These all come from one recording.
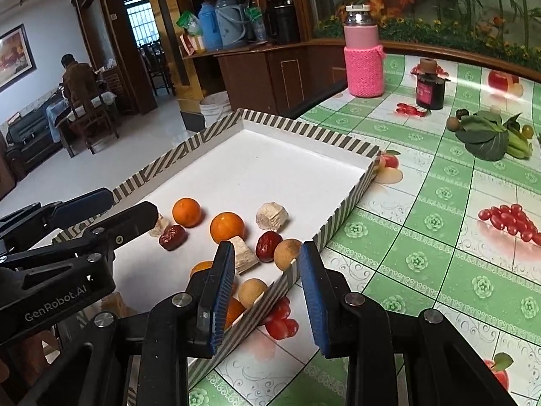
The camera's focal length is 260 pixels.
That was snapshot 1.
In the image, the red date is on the left.
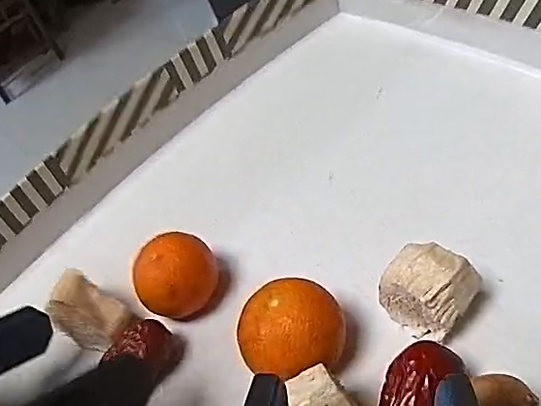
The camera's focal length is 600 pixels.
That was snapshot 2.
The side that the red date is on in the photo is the right.
